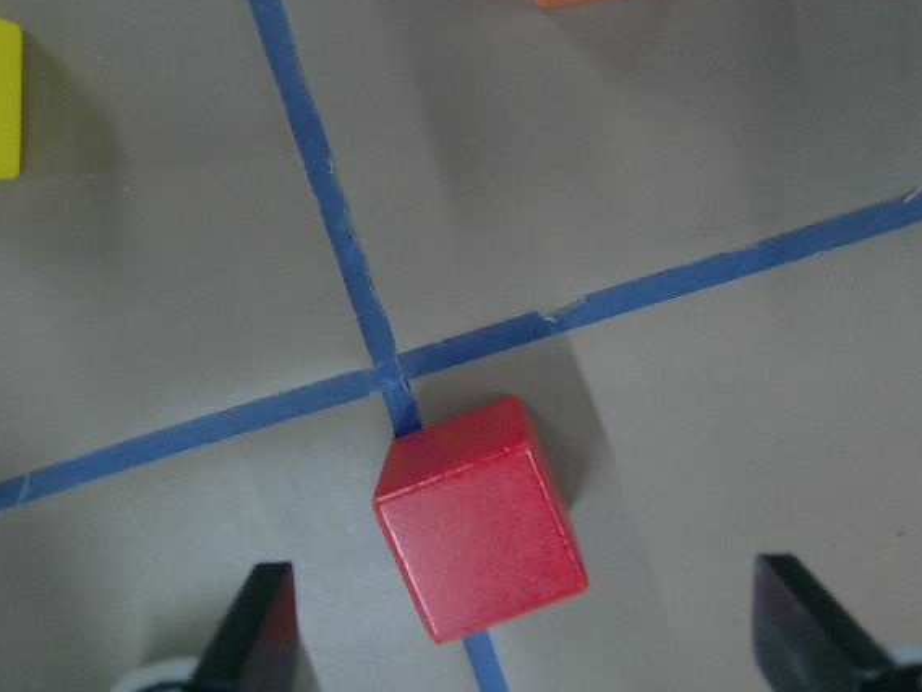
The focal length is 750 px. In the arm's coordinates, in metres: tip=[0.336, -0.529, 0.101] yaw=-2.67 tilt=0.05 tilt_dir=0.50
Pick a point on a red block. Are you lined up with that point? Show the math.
Red block: at (469, 509)
Where the gripper would land: (515, 494)
Offset right in the picture ≈ -0.012 m
Offset up in the picture ≈ -0.004 m
Picture right, in the arm's axes = (cos(yaw), sin(yaw)) = (cos(-2.67), sin(-2.67)) = (-0.891, -0.454)
Picture up, in the arm's axes = (-sin(yaw), cos(yaw)) = (0.454, -0.891)
Move = offset right * picture right + offset up * picture up = -0.012 * (-0.891, -0.454) + (-0.004) * (0.454, -0.891) = (0.009, 0.009) m
Goal = tip + move = (0.336, -0.529) + (0.009, 0.009) = (0.345, -0.520) m
Length of the move = sqrt(0.009^2 + 0.009^2) = 0.013 m
Lined up (within 0.02 m)? 0.013 < 0.02, so yes
